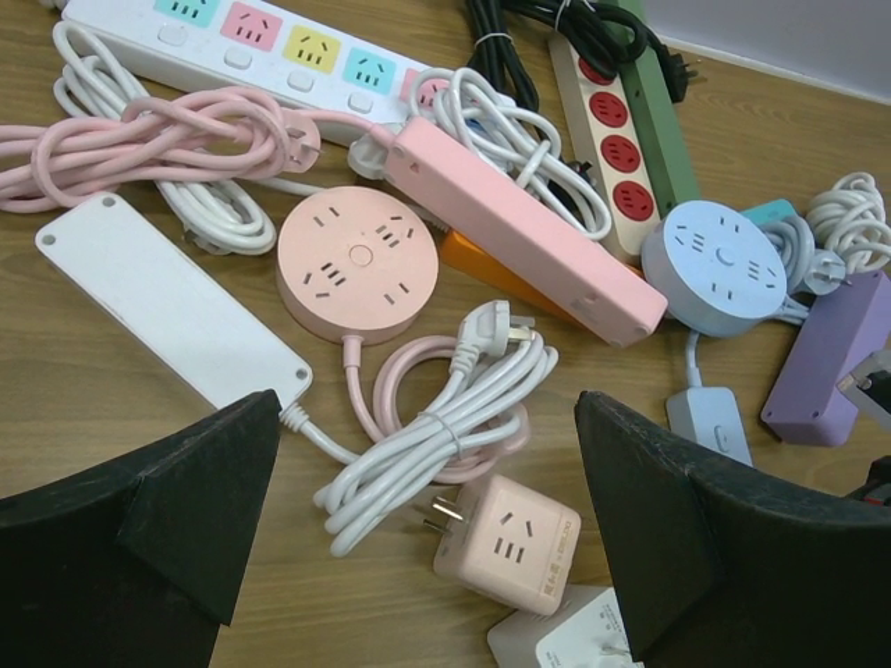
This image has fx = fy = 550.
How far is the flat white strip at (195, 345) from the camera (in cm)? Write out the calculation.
Real span ≈ 4.9 cm
Endpoints: (174, 370), (236, 301)
Span in pixels = sqrt((236 - 174)^2 + (370 - 301)^2) = 93 px
Distance from the camera = focal length * real span / span in pixels = 550 * 4.9 / 93 = 29.0 cm
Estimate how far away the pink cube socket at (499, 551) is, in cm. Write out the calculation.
Real span ≈ 5.6 cm
Endpoints: (481, 592), (527, 488)
Span in pixels = sqrt((527 - 481)^2 + (592 - 488)^2) = 114 px
Distance from the camera = focal length * real span / span in pixels = 550 * 5.6 / 114 = 27.0 cm
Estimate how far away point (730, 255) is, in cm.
38.2
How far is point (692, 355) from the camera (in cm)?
40.7
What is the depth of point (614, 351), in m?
0.41
